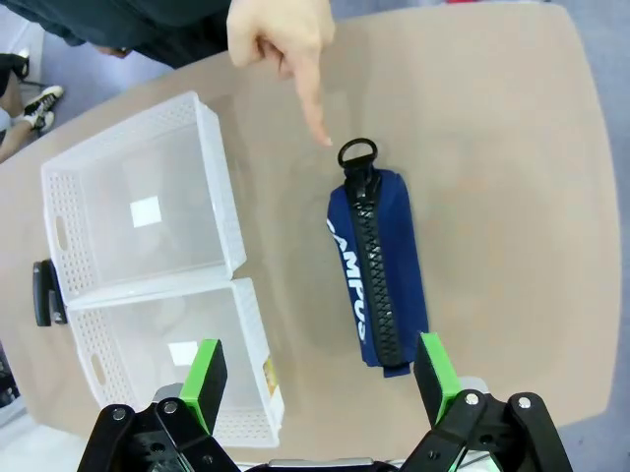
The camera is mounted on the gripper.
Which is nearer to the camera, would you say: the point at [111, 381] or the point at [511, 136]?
The point at [511, 136]
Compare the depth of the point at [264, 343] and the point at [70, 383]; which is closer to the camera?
The point at [264, 343]
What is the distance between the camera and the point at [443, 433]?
~82mm
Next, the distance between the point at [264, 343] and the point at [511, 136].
~393mm
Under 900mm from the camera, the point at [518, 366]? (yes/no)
Yes
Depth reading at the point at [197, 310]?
~459mm
